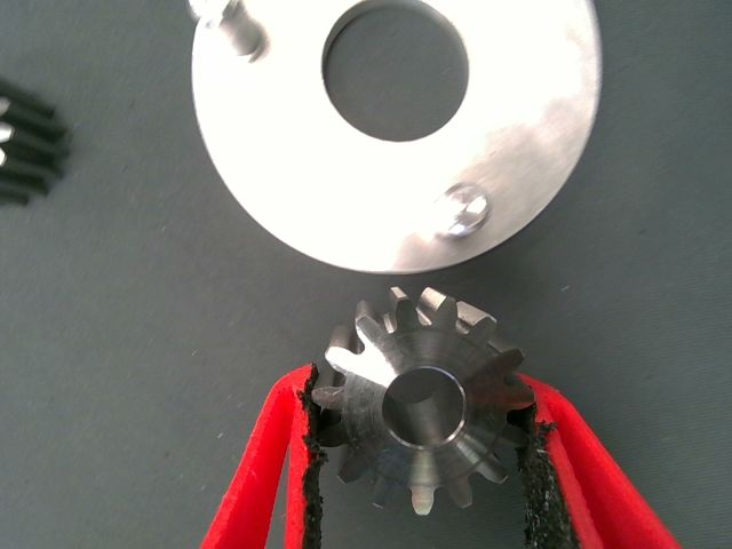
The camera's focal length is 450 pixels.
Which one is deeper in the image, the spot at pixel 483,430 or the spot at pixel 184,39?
As for the spot at pixel 184,39 and the spot at pixel 483,430, the farther away is the spot at pixel 184,39.

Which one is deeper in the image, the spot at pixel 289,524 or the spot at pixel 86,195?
As for the spot at pixel 86,195 and the spot at pixel 289,524, the farther away is the spot at pixel 86,195.

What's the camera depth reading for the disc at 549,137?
Along the camera's viewing axis, the disc at 549,137 is 14.8 cm out.

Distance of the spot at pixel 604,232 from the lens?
The estimated depth of the spot at pixel 604,232 from the camera is 15.5 cm.

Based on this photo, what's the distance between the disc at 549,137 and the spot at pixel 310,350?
In the real scene, the disc at 549,137 and the spot at pixel 310,350 are separated by 10.8 cm, point to point.

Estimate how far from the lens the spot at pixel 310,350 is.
The scene depth at the spot at pixel 310,350 is 15.5 cm.

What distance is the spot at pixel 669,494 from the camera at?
In this image, the depth of the spot at pixel 669,494 is roughly 15.6 cm.

